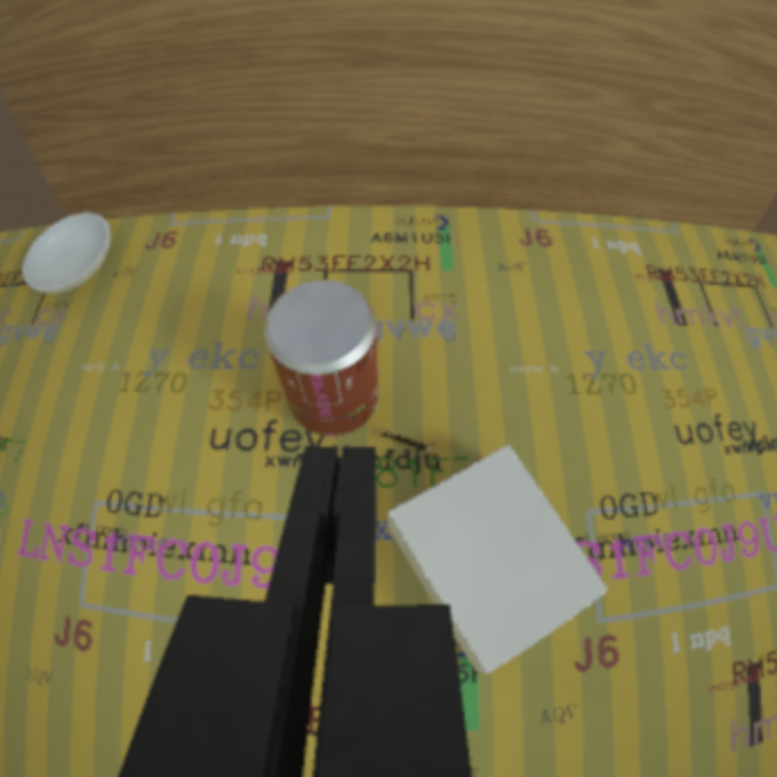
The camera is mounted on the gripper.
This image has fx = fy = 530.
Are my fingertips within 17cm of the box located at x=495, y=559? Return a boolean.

false

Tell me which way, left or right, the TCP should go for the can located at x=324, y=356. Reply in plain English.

Relative to my fingers, the can located at x=324, y=356 is on my left.

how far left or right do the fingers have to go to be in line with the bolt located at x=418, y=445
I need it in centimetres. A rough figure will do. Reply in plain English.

The horizontal offset in the image from the tool tip to the bolt located at x=418, y=445 is 3cm right.

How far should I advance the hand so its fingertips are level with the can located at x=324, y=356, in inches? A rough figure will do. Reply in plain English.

Only counting the approach direction, the can located at x=324, y=356 is forward of the fingertip plane by 8in.

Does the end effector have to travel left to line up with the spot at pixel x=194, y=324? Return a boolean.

true

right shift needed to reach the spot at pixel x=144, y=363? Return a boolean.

false

